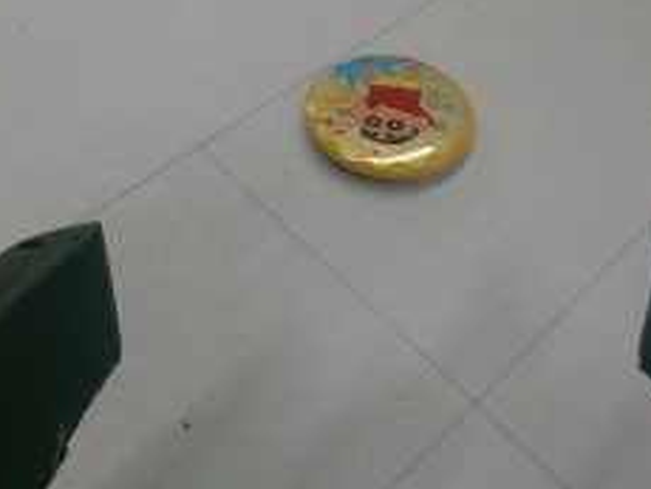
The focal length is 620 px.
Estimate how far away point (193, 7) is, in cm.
18.1
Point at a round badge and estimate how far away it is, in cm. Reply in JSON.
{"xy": [386, 105], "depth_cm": 15.6}
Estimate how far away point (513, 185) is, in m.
0.156
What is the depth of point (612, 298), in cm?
14.2
